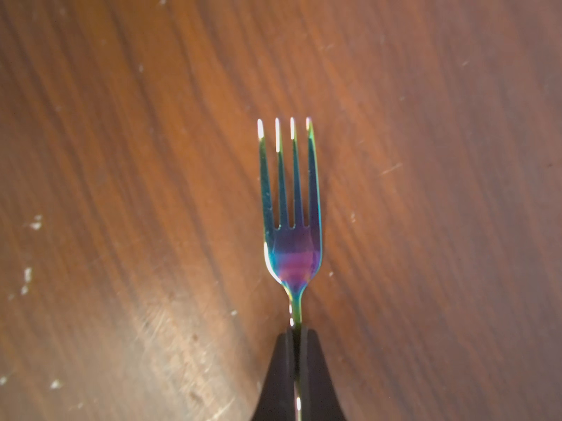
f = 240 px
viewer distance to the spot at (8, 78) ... 10.4 centimetres
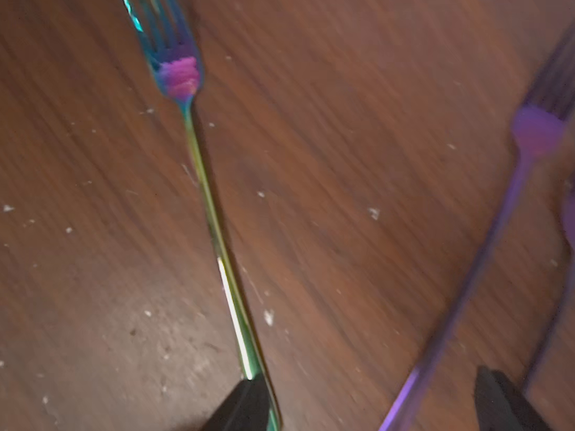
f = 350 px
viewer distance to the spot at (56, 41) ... 19.7 centimetres
